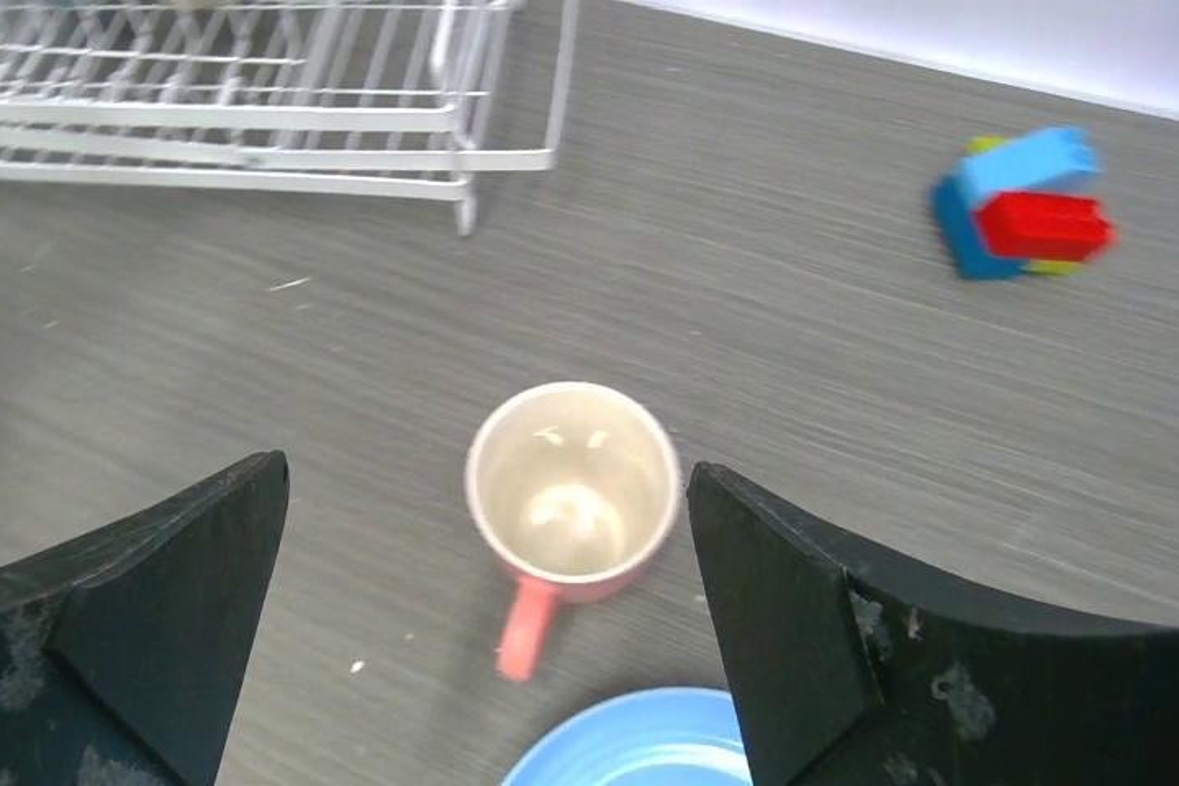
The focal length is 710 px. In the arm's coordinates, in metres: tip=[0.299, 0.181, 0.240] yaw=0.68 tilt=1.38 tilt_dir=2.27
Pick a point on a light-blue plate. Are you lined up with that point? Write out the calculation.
Light-blue plate: pixel (659, 737)
Going straight down, the gripper lands at: (522, 609)
Error right in the picture ≈ 0.055 m
Error up in the picture ≈ -0.040 m
Picture right, in the arm's axes = (cos(yaw), sin(yaw)) = (cos(0.68), sin(0.68)) = (0.778, 0.629)
Picture up, in the arm's axes = (-sin(yaw), cos(yaw)) = (-0.629, 0.778)
Move = error right × picture right + error up × picture up = 0.055 × (0.778, 0.629) + (-0.040) × (-0.629, 0.778) = (0.068, 0.003) m
Goal = tip + move = (0.299, 0.181) + (0.068, 0.003) = (0.367, 0.184) m
Length of the move = √(0.068² + 0.003²) = 0.068 m
Lined up (within 0.02 m)? 0.068 ≥ 0.02, so no
